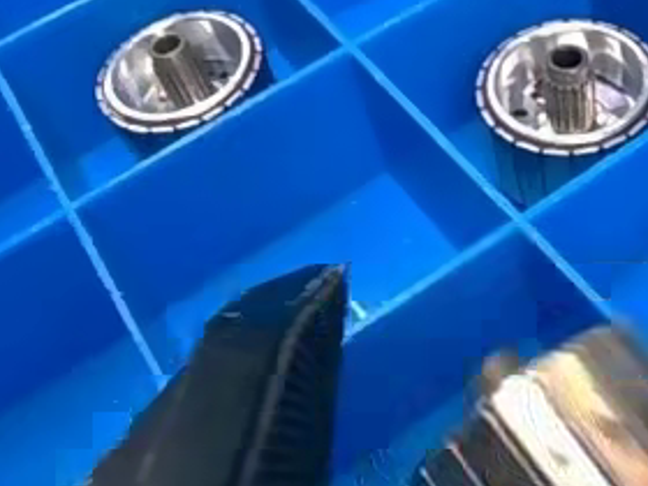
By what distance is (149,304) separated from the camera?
183 millimetres

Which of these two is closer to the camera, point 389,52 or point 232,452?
point 232,452

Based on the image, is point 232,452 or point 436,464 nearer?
point 232,452

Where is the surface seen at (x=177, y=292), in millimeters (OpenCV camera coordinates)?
(-28, 10, 185)

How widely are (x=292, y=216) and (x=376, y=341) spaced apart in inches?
2.20

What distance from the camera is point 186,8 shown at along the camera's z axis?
0.652ft

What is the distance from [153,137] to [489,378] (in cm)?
8.2

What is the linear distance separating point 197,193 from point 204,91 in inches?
1.05

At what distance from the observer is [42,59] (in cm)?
19.2

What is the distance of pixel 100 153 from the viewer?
209 mm

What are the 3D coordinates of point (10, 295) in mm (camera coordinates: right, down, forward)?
(-53, 9, 165)

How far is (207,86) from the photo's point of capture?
18.8cm

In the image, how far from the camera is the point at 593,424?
12.3cm

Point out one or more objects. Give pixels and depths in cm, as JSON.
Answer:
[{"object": "blurred roller", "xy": [570, 457], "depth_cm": 12.2}]

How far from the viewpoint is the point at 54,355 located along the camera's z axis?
18.0cm

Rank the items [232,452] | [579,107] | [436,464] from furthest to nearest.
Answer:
[579,107]
[436,464]
[232,452]

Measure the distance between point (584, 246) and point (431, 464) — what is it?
1.78 inches

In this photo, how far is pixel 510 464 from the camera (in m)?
0.127
